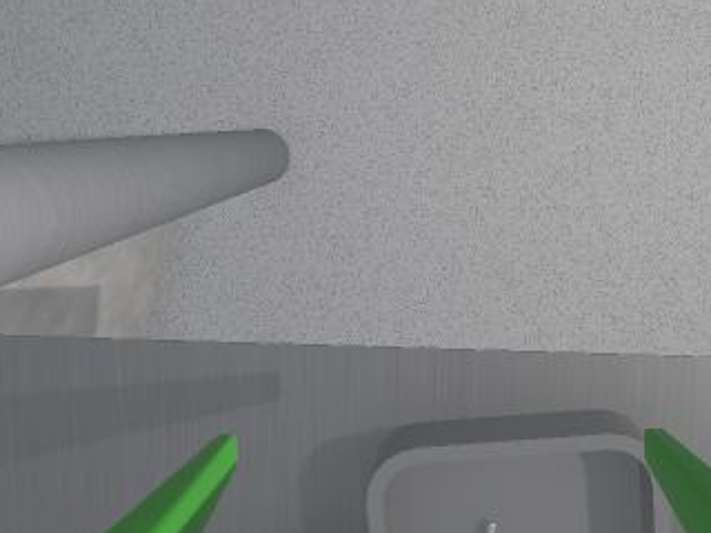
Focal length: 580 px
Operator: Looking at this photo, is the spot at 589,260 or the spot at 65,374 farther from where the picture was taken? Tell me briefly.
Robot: The spot at 589,260 lies farther out.
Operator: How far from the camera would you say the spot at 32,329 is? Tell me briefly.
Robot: Approximately 728 mm.
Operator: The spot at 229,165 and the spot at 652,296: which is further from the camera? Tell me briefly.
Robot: The more distant is the spot at 652,296.
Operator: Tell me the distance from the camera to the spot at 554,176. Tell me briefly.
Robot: Maybe 906 mm.
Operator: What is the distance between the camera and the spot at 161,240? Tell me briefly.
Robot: 989 mm.
